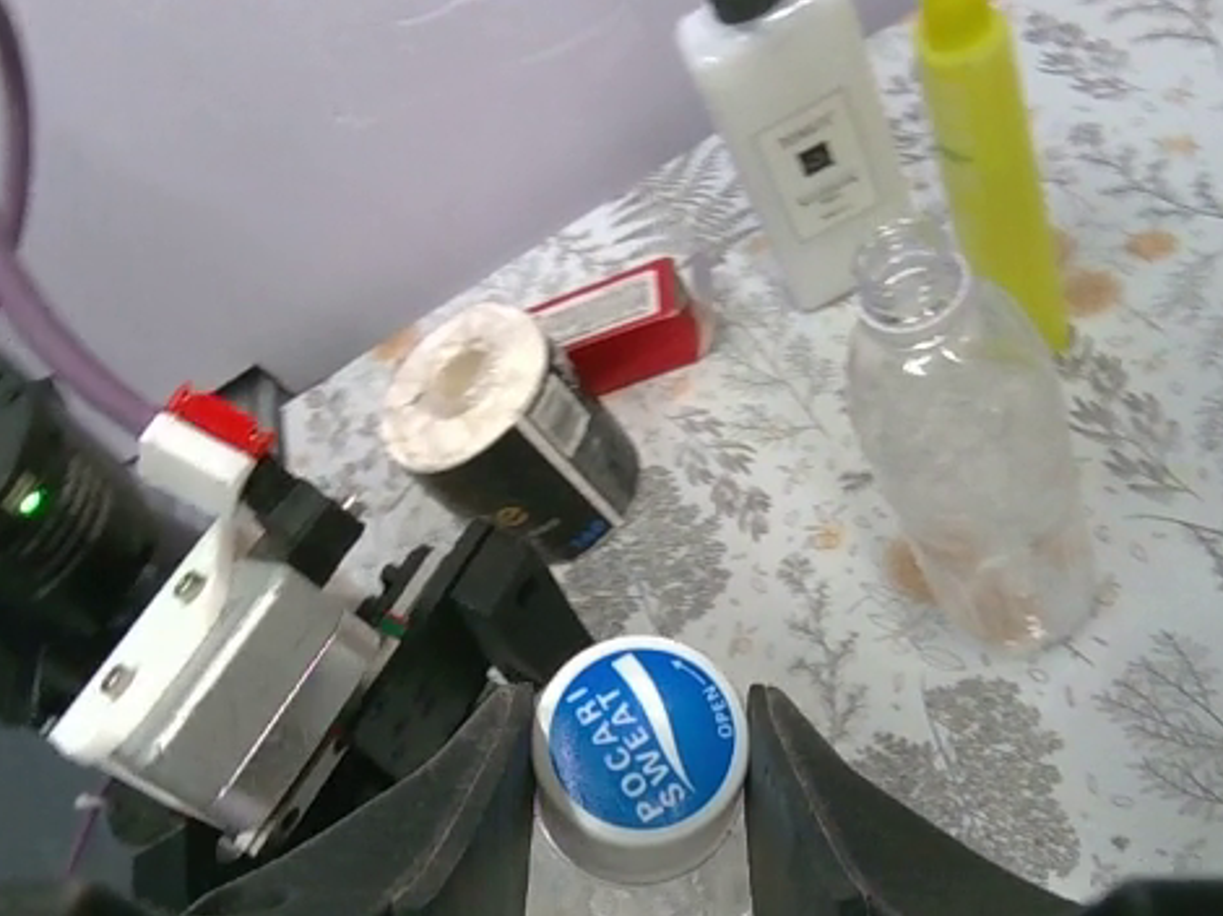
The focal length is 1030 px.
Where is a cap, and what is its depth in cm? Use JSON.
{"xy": [638, 729], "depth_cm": 13.2}
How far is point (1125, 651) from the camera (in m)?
0.41
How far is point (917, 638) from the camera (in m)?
0.45
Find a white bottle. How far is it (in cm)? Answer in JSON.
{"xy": [776, 48], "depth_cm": 44.0}
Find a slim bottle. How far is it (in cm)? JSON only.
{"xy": [956, 399], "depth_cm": 29.5}
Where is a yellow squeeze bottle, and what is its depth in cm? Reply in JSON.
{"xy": [969, 71], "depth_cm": 36.5}
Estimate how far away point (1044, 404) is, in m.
0.30
